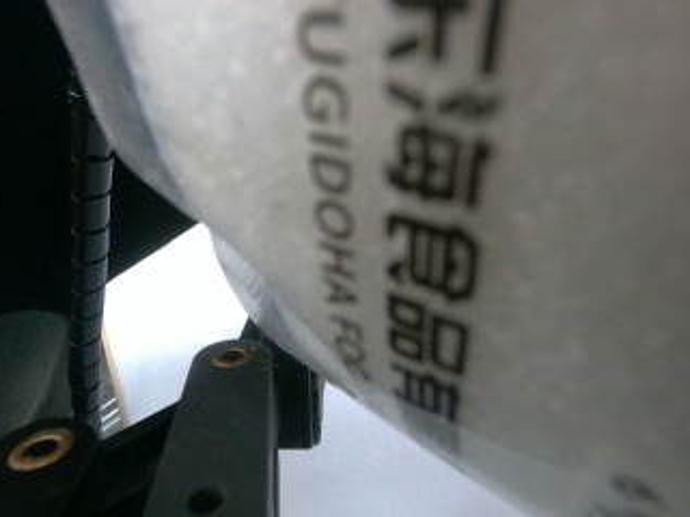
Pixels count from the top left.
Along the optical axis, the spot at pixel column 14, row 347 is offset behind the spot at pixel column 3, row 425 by 32 millimetres.
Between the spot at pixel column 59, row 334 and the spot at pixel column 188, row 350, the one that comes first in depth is the spot at pixel column 59, row 334.
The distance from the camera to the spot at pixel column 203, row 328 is 296 millimetres.
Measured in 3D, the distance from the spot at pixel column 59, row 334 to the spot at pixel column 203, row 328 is 96 millimetres.
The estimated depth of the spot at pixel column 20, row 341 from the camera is 206 millimetres.
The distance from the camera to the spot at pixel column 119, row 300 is 356 millimetres.
